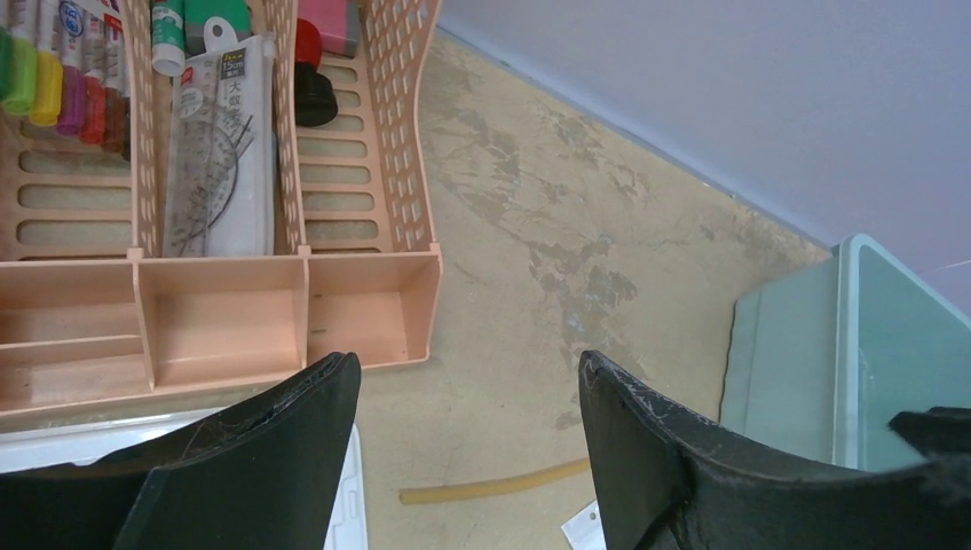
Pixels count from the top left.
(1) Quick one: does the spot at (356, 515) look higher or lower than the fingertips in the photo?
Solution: lower
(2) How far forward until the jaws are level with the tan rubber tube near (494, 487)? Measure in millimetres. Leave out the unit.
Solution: 56
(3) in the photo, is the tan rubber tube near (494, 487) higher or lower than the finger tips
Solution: lower
